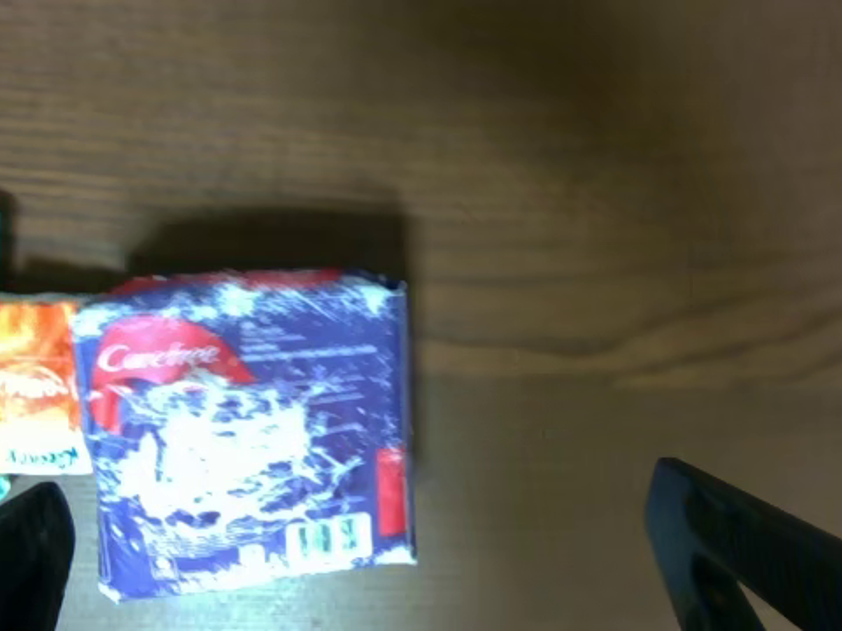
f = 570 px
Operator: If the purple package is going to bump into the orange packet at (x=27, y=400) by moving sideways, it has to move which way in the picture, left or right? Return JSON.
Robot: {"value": "left"}
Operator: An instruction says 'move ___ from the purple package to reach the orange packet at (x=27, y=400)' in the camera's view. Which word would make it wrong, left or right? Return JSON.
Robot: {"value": "right"}
